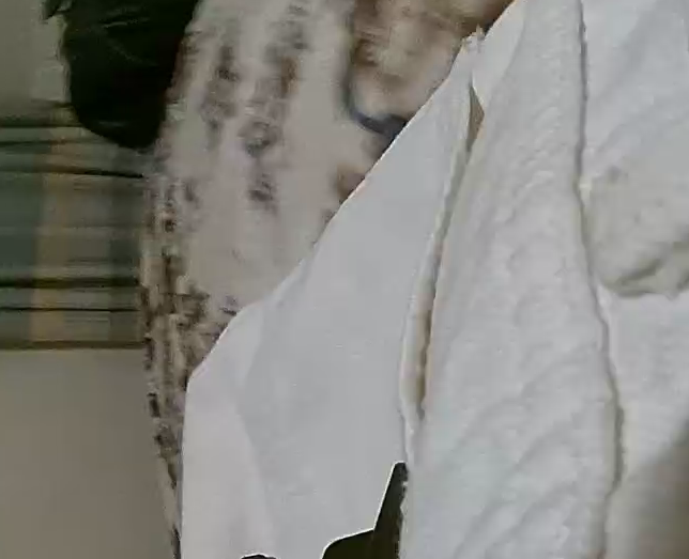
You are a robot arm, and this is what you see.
Operator: What's the distance from my viewpoint to the spot at (80, 275)? (Unit: cm) Reply in plain English.
Robot: 209 centimeters, roughly.
Operator: Determine whether the spot at (629, 200) is positioned at a distance of less than 21 centimeters from the camera. (Y/N)
Robot: Y
Operator: Range to the spot at (19, 367)? (Unit: cm) Reply in plain English.
Robot: 191 centimeters or so.
Operator: What distance is the spot at (571, 500) from the camera at? (Unit: cm) Reply in plain English.
Robot: Its depth is about 8 centimeters.
Operator: depth of the spot at (34, 229)
(Unit: cm) Reply in plain English.
Robot: Its depth is about 210 centimeters.
